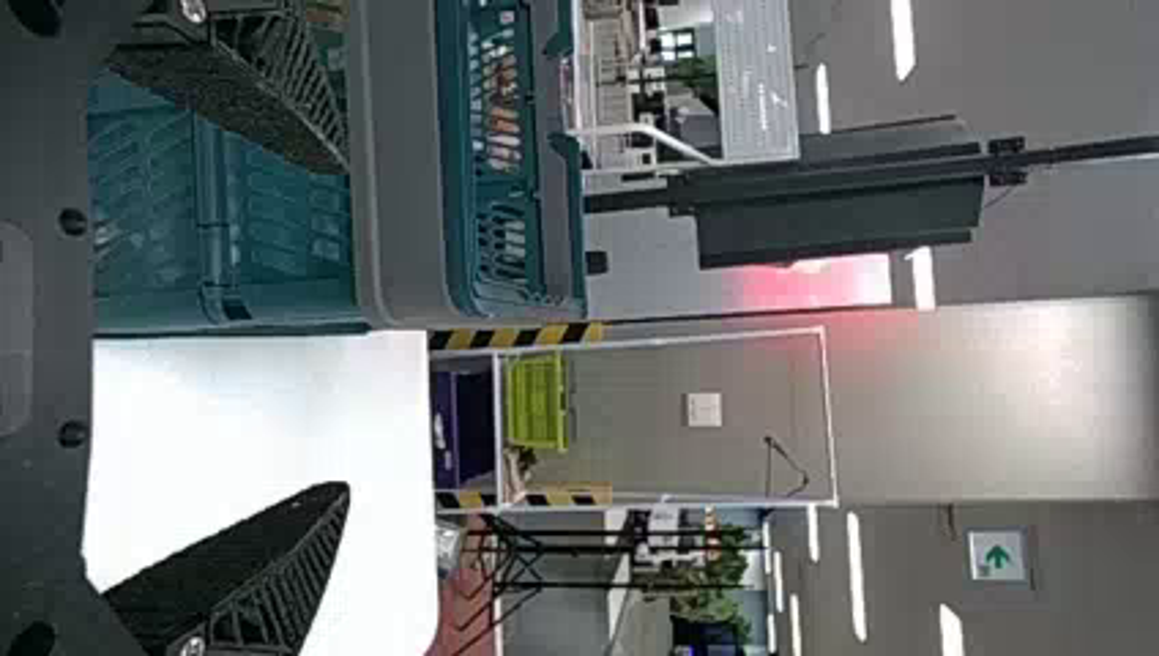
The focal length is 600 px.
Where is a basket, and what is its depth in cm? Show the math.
Location: (537, 425)
Endpoints: (535, 356), (535, 446)
Size in pixels = 446 − 356 = 90 px
Physical size ≈ 31.0 cm
Depth = focal length × physical size ÷ size in pixels = 600 × 31.0 ÷ 90 = 206.7 cm
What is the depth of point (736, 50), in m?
1.580
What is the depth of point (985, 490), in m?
2.060
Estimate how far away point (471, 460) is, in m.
2.017
